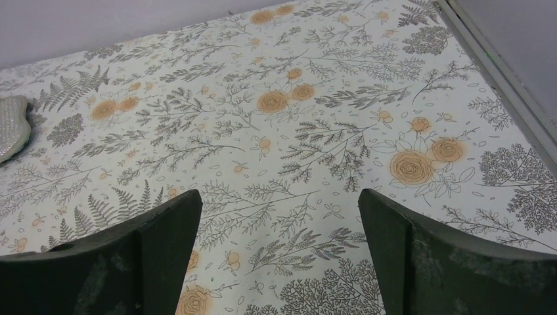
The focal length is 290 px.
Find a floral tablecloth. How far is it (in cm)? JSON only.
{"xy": [276, 131], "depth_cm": 33.5}
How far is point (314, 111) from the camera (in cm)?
34.0
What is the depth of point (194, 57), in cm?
45.1
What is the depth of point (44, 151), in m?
0.396
